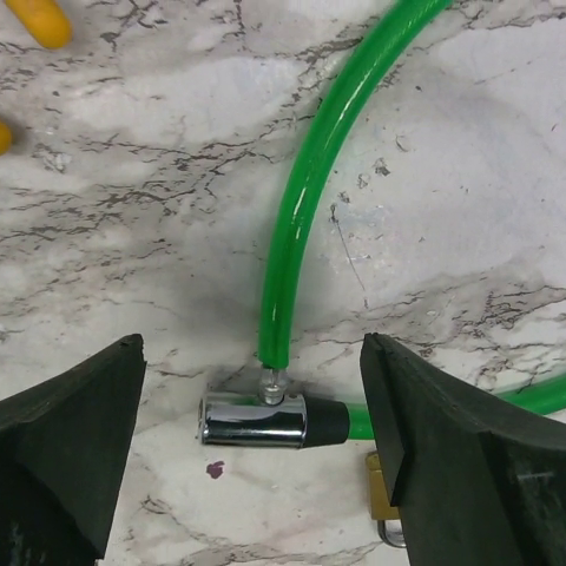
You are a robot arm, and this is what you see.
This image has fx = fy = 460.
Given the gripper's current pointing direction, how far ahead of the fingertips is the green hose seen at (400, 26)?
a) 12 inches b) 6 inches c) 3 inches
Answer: c) 3 inches
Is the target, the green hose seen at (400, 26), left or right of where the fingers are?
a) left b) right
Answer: b) right
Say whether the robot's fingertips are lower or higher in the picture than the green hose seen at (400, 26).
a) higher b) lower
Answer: b) lower
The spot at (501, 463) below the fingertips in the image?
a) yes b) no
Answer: a) yes
